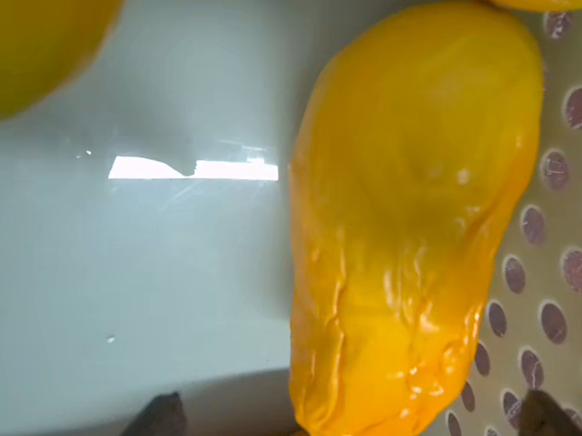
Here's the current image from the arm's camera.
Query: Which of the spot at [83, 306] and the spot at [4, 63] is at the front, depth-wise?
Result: Out of the spot at [83, 306] and the spot at [4, 63], closest to the camera is the spot at [4, 63].
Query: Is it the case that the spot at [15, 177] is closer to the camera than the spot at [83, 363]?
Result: Yep
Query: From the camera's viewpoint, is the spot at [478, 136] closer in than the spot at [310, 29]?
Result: Yep
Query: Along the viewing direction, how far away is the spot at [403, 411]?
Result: The spot at [403, 411] has a depth from the camera of 120mm.
